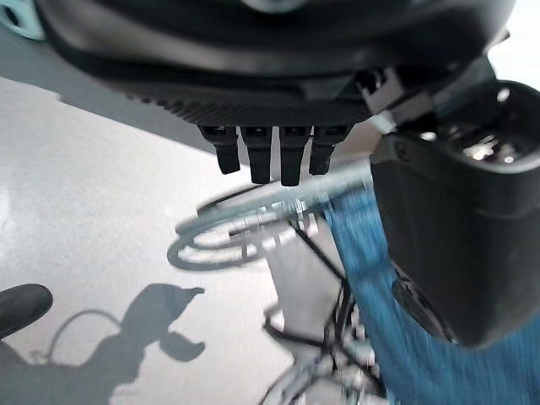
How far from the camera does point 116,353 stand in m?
0.542

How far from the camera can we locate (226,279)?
75.6cm

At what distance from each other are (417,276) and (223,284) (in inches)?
28.43

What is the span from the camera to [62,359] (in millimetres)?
486

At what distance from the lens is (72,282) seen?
0.523 metres

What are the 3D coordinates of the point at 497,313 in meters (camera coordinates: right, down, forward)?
(0.060, 0.028, 0.070)

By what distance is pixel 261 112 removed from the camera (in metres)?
0.073

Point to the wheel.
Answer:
(252, 229)

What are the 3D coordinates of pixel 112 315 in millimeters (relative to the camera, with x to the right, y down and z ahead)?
(-369, 225, 552)

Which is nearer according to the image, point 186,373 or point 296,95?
point 296,95

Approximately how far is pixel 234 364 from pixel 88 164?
2.062ft

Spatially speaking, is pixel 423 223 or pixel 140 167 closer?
pixel 423 223

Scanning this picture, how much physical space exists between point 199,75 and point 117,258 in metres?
0.650

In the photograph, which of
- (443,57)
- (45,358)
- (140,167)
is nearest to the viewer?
(443,57)

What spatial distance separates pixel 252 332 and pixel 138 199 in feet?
1.634

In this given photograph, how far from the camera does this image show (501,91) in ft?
0.163

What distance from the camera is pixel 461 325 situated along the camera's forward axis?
78 millimetres

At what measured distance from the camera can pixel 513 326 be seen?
0.074 metres
